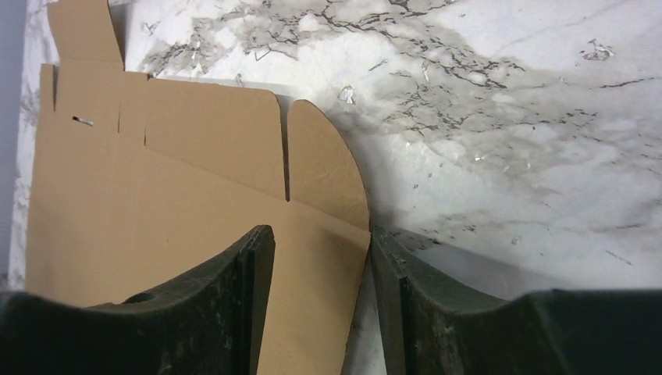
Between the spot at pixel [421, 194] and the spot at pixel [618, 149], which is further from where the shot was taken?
spot at pixel [421, 194]
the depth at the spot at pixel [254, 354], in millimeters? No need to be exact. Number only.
111
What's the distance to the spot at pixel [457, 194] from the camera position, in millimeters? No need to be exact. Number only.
134
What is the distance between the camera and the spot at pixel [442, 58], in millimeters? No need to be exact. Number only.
138
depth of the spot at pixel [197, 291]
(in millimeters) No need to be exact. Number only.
77
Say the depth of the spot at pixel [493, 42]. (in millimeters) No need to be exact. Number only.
126
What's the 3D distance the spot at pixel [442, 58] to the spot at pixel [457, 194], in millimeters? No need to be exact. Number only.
56
